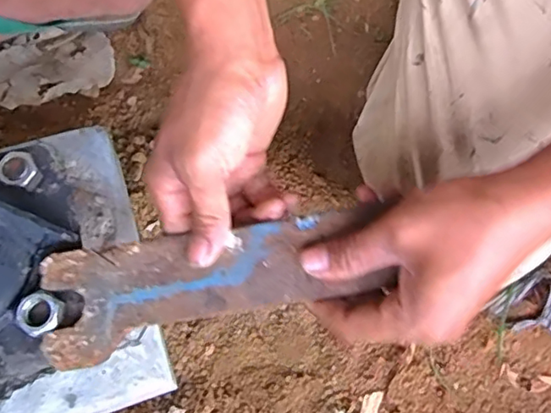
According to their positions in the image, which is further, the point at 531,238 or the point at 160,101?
the point at 160,101

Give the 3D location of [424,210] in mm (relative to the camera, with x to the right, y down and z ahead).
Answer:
(76, 2, 290)

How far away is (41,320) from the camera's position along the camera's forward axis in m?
0.329

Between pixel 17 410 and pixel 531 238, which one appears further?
pixel 17 410

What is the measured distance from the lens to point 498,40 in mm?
352

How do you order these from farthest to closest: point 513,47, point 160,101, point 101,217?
point 160,101
point 101,217
point 513,47

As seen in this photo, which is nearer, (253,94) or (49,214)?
(253,94)

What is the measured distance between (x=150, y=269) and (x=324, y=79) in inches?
13.14

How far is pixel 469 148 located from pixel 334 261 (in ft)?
0.427

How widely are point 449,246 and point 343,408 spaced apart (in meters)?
0.222

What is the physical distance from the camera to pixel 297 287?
0.329 m

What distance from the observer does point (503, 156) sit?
0.366 metres

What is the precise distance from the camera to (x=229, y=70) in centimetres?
30.2

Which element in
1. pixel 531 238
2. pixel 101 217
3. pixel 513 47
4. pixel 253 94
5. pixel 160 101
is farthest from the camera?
pixel 160 101

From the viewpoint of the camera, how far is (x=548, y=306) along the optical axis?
1.505ft

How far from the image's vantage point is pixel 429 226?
0.286 meters

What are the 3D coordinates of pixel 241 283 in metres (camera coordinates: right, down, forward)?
(-0.020, 0.045, 0.328)

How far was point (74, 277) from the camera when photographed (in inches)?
13.15

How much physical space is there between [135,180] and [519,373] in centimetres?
36.4

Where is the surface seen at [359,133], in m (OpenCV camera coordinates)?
(0.066, -0.058, 0.447)

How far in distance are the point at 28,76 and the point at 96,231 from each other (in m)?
0.233

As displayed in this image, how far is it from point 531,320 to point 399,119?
0.202 meters

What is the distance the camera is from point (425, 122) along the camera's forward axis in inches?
15.41
